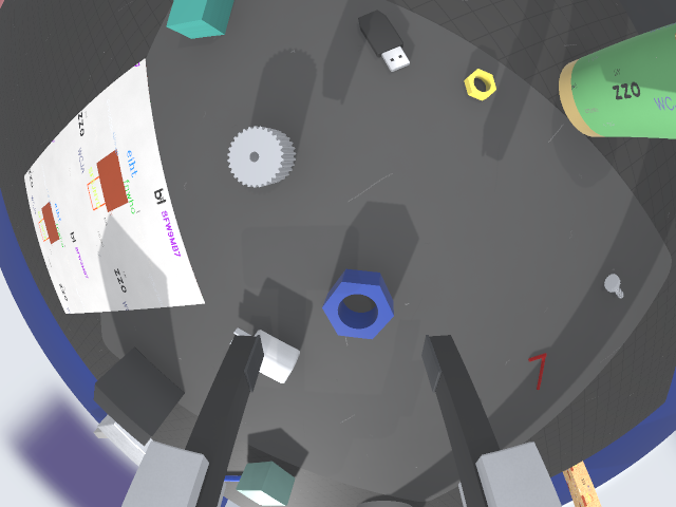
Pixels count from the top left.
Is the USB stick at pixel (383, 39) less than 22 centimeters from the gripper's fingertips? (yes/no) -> yes
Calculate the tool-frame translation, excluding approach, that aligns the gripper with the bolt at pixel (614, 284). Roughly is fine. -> 21 centimeters to the right, 2 centimeters up
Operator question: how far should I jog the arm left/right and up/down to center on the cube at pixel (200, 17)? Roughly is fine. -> 9 centimeters to the left, 18 centimeters up
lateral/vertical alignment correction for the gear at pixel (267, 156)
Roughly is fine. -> 4 centimeters to the left, 9 centimeters up
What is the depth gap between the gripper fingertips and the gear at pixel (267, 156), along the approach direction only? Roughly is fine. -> approximately 4 centimeters
